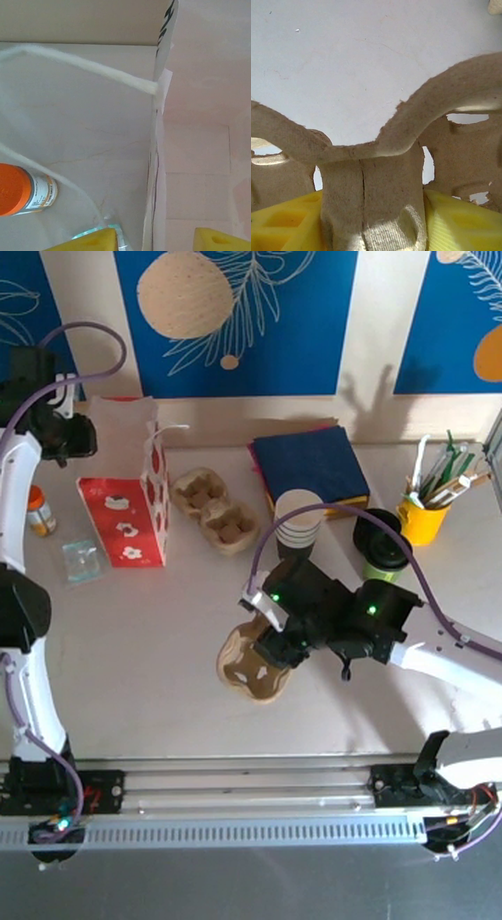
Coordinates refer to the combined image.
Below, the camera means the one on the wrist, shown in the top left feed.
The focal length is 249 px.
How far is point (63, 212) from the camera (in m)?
0.339
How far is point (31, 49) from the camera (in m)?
0.385
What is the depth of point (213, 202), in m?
0.351
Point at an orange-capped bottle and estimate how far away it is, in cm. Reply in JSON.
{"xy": [2, 189], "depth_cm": 23.7}
